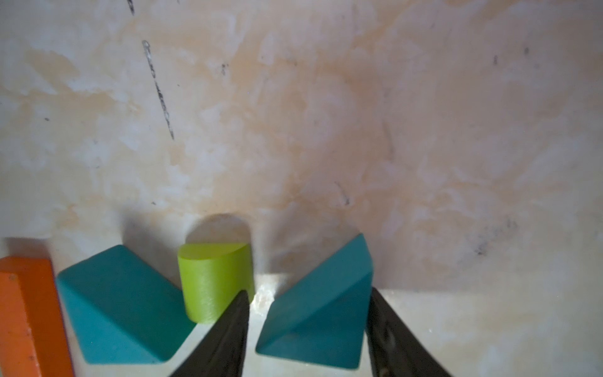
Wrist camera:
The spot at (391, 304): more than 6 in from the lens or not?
No
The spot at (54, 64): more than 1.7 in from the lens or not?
Yes
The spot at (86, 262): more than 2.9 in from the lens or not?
Yes
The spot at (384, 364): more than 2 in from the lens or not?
Yes
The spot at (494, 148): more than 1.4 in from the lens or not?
Yes
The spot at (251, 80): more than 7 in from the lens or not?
No
